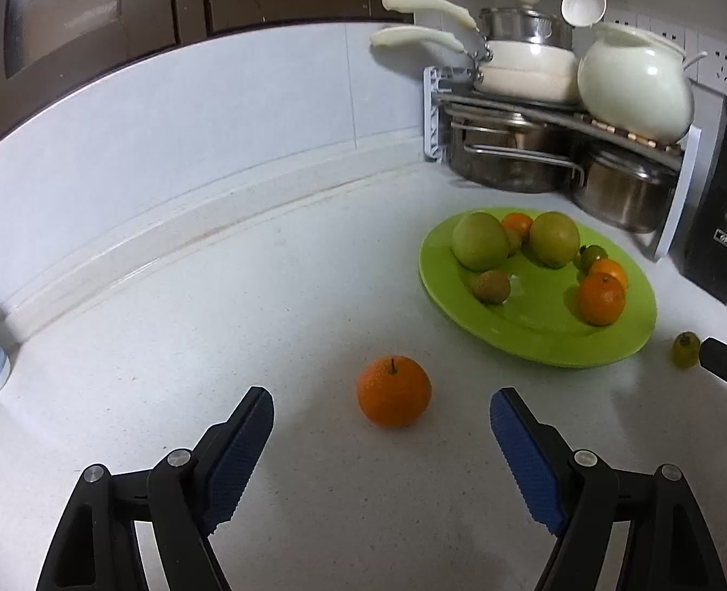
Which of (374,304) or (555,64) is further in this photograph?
(555,64)

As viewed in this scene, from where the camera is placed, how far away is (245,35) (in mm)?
292

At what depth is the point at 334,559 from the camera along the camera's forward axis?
0.123 m

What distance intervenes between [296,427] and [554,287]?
0.763ft

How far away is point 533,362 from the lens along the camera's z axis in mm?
202

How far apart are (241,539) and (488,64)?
551mm

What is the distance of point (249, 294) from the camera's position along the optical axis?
290mm

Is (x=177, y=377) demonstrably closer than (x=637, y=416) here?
No

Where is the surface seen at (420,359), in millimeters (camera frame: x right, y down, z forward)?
(38, 43, 216)

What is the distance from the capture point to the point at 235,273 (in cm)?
31.8

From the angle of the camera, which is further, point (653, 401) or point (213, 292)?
point (213, 292)

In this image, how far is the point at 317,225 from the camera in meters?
0.377

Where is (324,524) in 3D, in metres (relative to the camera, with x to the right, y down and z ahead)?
(-0.021, 0.115, 0.138)

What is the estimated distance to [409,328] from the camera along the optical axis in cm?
24.0

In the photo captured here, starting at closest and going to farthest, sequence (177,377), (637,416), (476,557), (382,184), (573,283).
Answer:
(476,557) < (637,416) < (177,377) < (573,283) < (382,184)

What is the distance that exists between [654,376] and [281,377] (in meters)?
0.275

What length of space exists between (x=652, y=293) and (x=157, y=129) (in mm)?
539

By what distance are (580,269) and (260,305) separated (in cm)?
29.6

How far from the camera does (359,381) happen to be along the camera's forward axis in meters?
0.177

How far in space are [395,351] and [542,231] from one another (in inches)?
6.63

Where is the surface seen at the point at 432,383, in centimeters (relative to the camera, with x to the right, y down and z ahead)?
(4.3, 5.5, 20.1)

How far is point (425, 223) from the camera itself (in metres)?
0.360

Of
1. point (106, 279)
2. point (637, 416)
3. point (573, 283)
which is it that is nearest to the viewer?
point (637, 416)
